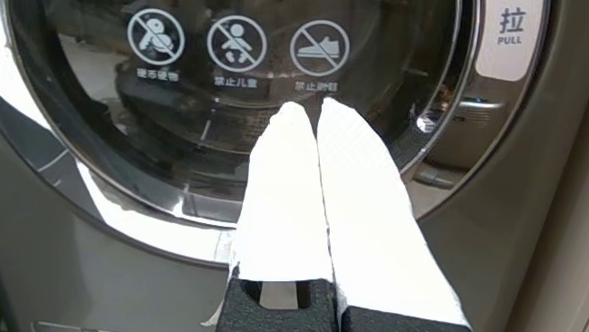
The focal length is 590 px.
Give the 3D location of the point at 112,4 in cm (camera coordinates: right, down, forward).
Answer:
(-16.1, -14.3, 50.8)

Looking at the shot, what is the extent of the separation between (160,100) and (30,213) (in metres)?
0.226

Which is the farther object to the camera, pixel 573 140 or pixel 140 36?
pixel 573 140

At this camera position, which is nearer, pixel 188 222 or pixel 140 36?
pixel 140 36

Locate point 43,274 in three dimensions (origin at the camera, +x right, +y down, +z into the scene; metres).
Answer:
(-0.306, 0.131, 0.705)

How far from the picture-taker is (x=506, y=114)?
551mm

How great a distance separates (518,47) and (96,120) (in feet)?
1.299

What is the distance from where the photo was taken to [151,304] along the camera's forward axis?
0.712 m

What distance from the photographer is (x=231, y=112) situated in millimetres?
558

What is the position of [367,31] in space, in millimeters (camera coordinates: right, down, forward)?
(64, -120, 520)

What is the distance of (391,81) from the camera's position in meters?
0.548

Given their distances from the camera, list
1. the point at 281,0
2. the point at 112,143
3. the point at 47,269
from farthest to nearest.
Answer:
1. the point at 47,269
2. the point at 112,143
3. the point at 281,0

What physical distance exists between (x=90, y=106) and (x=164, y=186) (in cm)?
10.9

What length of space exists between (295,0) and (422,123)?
0.169 m

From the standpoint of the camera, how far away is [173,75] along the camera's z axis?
541mm

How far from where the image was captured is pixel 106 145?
1.904ft

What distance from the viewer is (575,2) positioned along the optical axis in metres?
0.501

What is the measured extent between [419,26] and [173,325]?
46.4cm

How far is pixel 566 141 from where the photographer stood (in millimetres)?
590

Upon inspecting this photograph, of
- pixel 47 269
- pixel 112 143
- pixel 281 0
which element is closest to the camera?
pixel 281 0

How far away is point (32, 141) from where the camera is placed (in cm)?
57.8

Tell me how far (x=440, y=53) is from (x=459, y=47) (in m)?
0.017

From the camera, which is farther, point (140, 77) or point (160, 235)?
point (160, 235)
